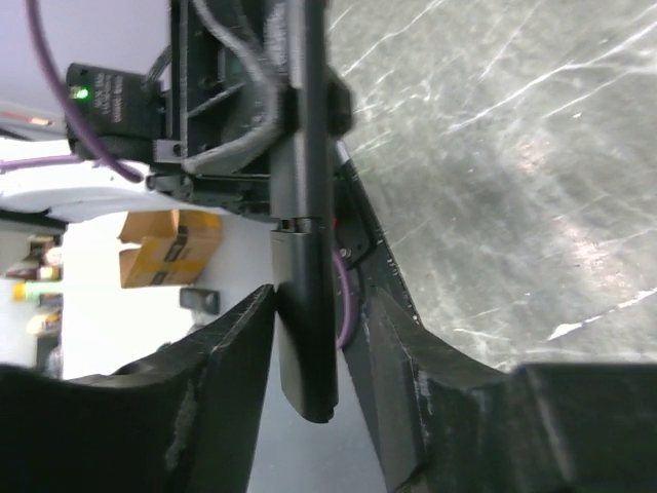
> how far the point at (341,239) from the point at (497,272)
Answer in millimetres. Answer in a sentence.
It comes to 197 millimeters.
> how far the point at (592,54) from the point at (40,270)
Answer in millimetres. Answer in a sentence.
It comes to 2698 millimeters.
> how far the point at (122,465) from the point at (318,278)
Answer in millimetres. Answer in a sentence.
It comes to 80 millimeters.
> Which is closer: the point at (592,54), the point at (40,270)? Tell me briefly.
Should be the point at (592,54).
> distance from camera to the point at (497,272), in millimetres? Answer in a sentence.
That's 326 millimeters.
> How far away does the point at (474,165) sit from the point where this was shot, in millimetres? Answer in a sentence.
I'd estimate 348 millimeters.
